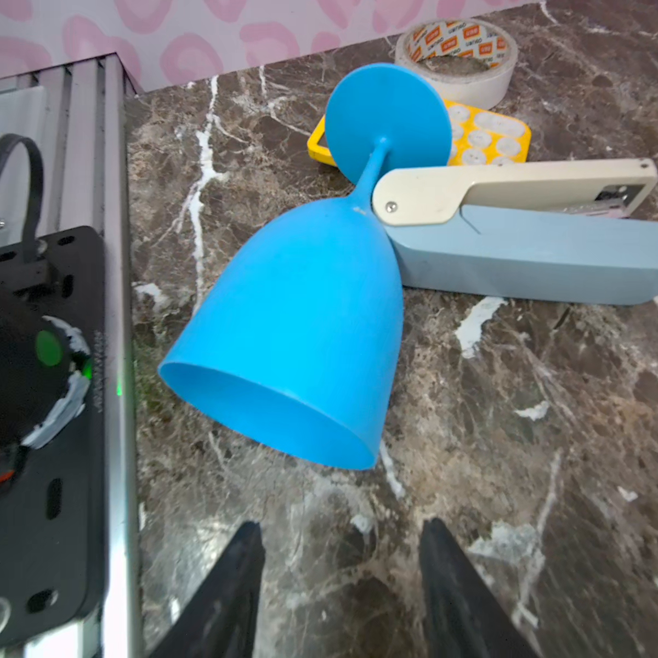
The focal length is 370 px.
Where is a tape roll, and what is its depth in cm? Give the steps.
Position in the image: (478, 39)
Edge pixels: (398, 42), (512, 73)
Apparent span = sqrt((512 - 398)^2 + (73 - 42)^2) = 118 px
Actual span ≈ 8.9 cm
Distance = focal length * actual span / apparent span = 370 * 8.9 / 118 = 27.9 cm
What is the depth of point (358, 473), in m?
0.167
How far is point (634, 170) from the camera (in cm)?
19.1
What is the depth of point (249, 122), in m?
0.293
